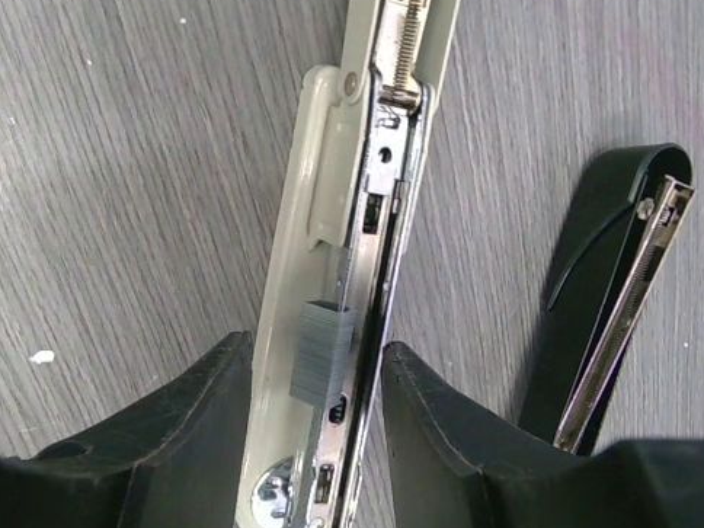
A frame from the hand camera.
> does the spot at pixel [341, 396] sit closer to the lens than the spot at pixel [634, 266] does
yes
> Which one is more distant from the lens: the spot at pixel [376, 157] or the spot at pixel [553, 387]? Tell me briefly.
It would be the spot at pixel [553, 387].
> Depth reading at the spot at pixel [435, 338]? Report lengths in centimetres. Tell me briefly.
Depth: 20.3 cm.
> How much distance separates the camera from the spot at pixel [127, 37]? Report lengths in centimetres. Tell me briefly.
About 14.1 cm.
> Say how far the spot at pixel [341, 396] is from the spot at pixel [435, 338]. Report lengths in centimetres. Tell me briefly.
It's about 5.7 cm.
